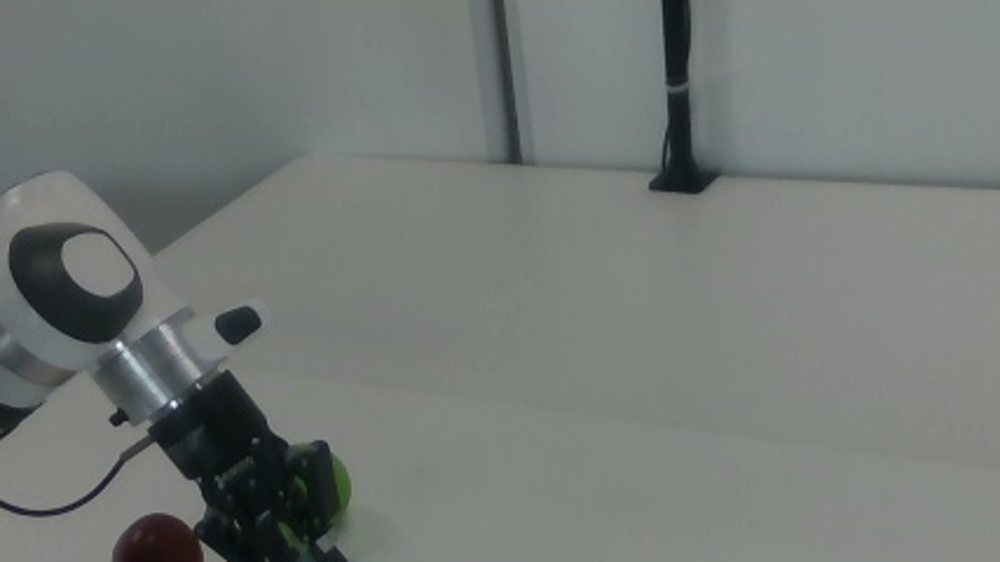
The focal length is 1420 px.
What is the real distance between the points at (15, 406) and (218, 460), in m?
0.146
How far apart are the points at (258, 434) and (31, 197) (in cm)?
22.4
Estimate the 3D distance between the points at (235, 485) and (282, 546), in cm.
6.0
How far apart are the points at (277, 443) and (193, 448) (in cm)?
6.2
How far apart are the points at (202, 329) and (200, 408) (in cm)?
5.7
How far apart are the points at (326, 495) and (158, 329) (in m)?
0.171
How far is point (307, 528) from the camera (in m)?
1.044
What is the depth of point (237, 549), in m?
1.073
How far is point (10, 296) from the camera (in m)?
0.890
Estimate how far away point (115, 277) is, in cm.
94.0
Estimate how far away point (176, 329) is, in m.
1.003
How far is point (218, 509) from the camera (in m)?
1.063
